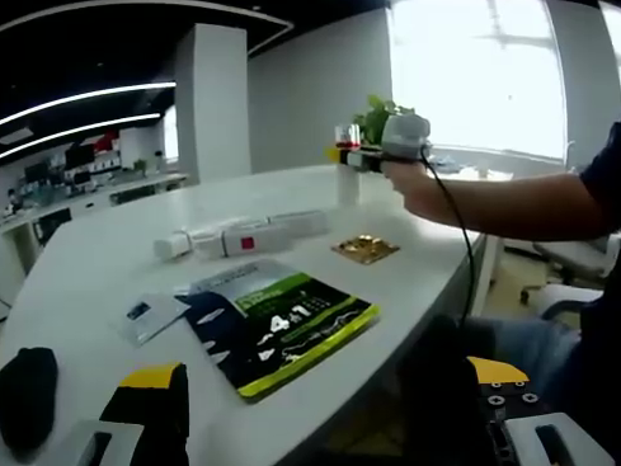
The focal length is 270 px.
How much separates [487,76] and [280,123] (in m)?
2.609

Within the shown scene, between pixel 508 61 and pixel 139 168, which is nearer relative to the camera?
pixel 508 61

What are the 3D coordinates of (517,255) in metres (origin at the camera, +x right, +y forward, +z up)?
(1.814, 1.849, -0.185)

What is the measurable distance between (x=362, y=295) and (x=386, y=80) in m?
2.714

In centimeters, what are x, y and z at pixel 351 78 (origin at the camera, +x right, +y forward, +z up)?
(42.7, 256.5, 169.2)

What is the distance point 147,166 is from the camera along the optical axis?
3399 mm

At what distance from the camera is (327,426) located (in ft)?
0.361

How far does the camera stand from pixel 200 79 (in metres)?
2.455

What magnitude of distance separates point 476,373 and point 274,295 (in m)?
0.173

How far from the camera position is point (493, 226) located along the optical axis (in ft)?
0.951

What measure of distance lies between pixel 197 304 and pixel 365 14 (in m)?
3.220

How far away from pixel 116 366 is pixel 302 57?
11.882 feet

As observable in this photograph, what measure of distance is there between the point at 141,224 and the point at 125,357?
473mm

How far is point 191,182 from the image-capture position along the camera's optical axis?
2898 millimetres

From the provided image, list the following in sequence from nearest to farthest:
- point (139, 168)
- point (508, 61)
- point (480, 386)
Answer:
1. point (480, 386)
2. point (508, 61)
3. point (139, 168)

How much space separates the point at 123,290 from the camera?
244 millimetres

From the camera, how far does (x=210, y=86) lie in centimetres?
256.0

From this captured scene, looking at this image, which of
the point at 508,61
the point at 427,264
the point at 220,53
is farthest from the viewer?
the point at 220,53

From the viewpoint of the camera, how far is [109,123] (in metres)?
3.862

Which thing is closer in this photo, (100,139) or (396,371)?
(396,371)

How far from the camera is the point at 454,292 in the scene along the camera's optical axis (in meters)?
0.249

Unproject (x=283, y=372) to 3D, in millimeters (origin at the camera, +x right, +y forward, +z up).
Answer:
(-16, 141, -81)

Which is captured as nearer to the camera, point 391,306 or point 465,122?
point 391,306
